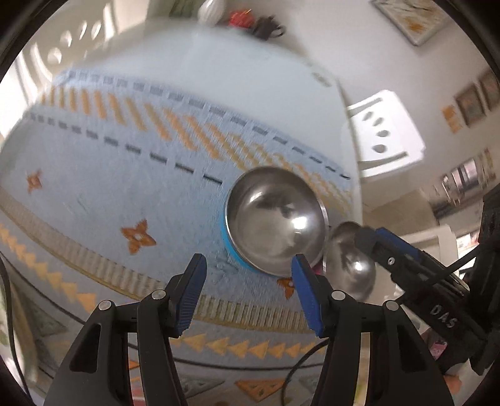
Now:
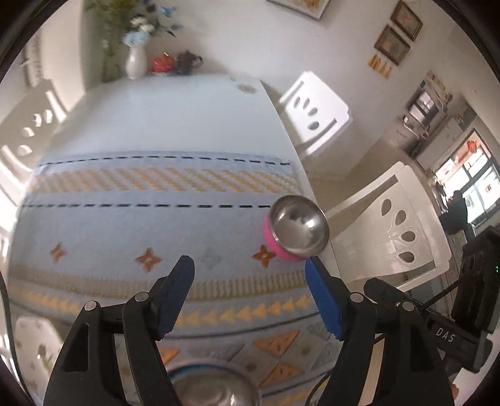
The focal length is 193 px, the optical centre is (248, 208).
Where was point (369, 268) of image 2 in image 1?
hidden
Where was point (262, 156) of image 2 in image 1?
[324, 157]
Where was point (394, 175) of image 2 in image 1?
[437, 237]
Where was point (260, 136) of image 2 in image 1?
[326, 134]
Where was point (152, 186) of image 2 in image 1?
[180, 139]
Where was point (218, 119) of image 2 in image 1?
[286, 95]
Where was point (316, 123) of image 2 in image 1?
[383, 147]
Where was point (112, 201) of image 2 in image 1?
[121, 139]
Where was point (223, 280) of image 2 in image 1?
[230, 300]
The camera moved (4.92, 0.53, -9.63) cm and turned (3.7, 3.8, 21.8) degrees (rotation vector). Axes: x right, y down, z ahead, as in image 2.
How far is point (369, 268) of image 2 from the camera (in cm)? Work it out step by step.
Same point in image 1: hidden, so can't triangulate
Depth by eye ~ 51.0 cm
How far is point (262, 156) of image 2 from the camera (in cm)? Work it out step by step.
Same point in image 1: (324, 157)
Lens distortion: too large to triangulate
Depth by eye ~ 46.6 cm
